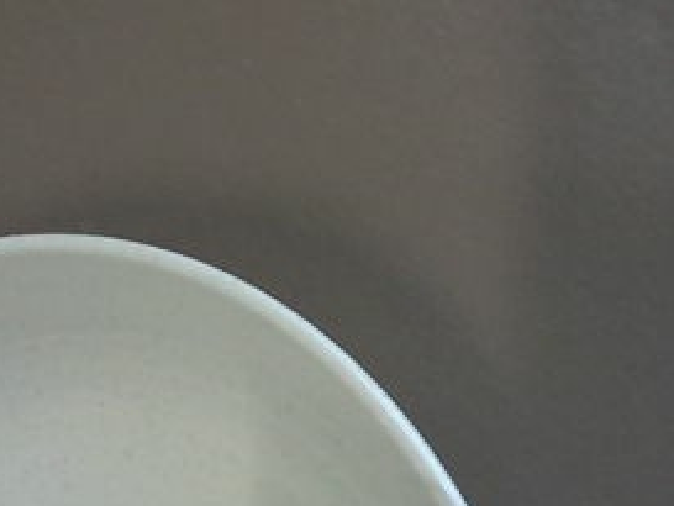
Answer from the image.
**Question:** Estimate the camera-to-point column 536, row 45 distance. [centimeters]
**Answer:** ~21.3 cm

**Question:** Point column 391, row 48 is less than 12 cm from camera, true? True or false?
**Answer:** false

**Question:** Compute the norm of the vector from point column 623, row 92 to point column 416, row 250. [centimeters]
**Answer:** ~4.8 cm

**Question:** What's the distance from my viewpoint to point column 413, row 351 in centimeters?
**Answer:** ~20.8 cm

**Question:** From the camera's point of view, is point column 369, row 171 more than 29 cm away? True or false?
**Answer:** false

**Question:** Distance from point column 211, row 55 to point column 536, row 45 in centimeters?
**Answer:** ~6.8 cm

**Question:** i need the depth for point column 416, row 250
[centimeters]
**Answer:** ~21.2 cm

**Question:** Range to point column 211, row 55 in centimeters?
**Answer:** ~23.7 cm

